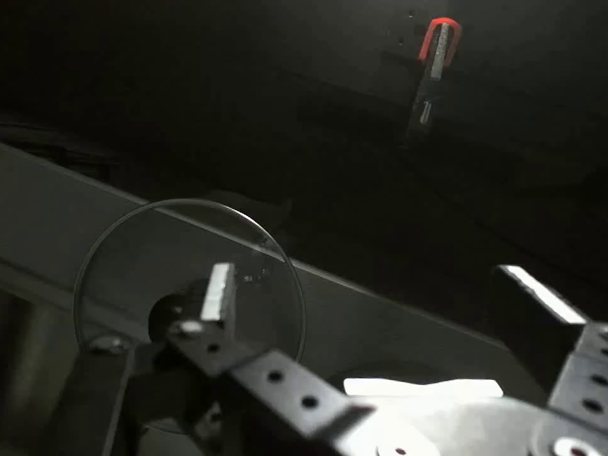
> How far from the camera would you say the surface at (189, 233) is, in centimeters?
48.6
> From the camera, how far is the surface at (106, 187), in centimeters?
49.3
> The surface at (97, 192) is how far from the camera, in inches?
19.4
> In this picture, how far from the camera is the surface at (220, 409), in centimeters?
10.0
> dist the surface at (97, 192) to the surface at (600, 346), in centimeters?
48.6
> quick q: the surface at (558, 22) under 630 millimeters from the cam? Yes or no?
Yes.
